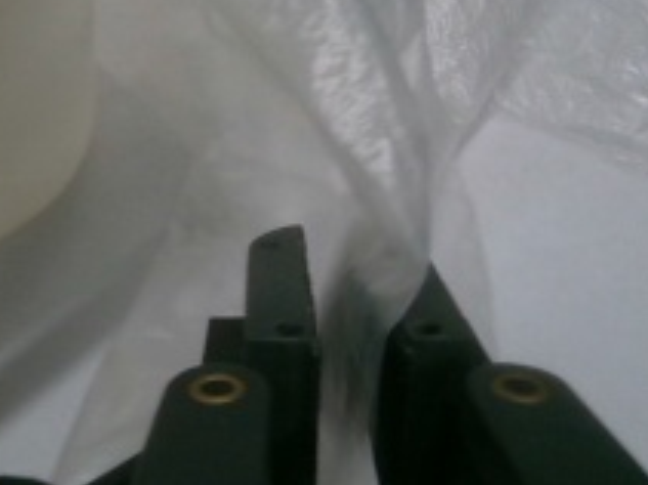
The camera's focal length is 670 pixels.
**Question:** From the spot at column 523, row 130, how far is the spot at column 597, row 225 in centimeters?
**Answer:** 3 centimeters

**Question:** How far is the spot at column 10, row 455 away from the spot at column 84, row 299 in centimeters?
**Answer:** 3 centimeters

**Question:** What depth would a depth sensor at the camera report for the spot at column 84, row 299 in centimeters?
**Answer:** 13 centimeters

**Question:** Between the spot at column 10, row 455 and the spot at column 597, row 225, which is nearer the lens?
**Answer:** the spot at column 10, row 455

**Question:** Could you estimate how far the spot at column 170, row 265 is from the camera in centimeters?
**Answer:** 13 centimeters

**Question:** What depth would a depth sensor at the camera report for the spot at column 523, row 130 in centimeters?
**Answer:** 18 centimeters

